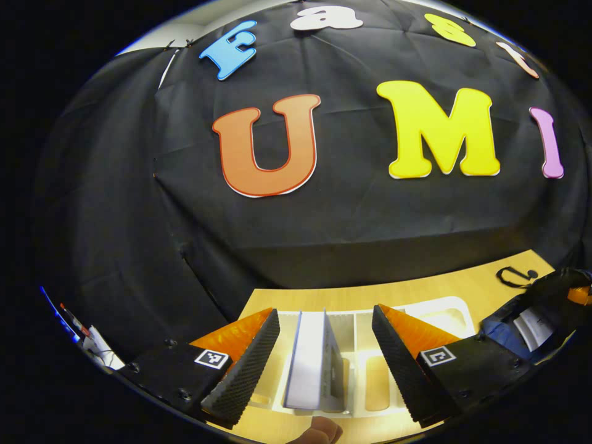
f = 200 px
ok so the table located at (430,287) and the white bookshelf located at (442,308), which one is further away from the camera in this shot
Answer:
The table.
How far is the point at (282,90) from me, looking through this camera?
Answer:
About 0.408 m.
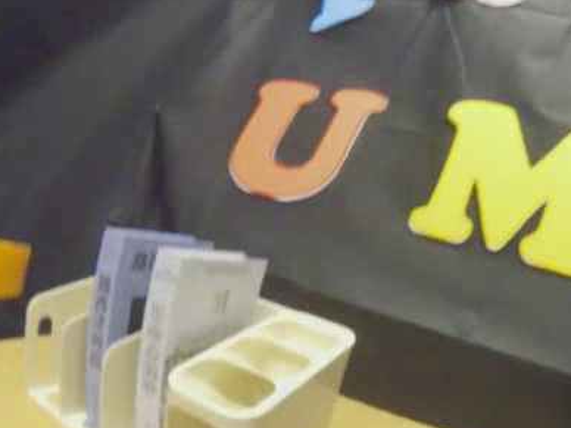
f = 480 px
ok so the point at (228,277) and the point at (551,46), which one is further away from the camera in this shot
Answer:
The point at (551,46).
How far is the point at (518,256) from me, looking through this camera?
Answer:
About 0.706 m.
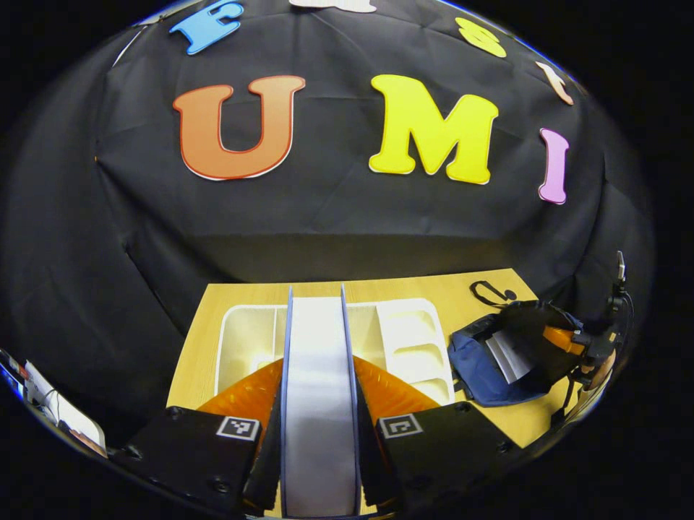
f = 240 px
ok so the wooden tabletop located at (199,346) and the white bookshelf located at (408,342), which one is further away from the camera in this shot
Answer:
The wooden tabletop.
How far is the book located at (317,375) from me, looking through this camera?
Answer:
About 0.110 m.
